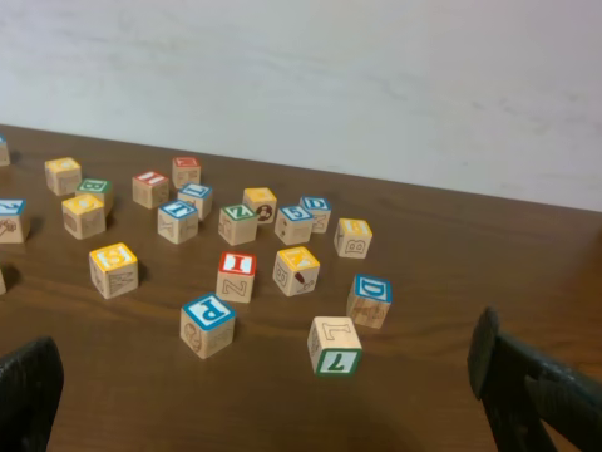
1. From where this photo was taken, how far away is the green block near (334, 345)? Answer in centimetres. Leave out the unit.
28.8
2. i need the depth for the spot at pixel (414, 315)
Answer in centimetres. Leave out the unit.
38.1
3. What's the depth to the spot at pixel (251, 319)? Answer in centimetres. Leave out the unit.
33.5
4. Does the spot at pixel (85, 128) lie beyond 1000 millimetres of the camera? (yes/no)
No
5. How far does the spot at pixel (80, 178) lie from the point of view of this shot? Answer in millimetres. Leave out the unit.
442
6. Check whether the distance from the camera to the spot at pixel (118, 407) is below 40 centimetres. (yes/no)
Yes
